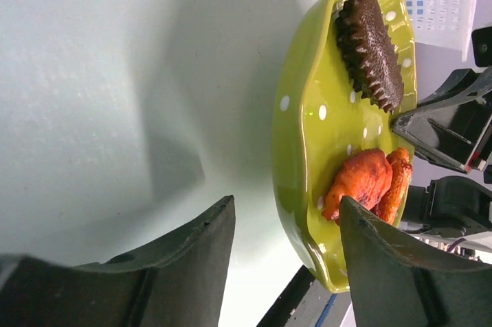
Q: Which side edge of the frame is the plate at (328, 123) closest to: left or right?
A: right
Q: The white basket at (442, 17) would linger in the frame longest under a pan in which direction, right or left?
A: right
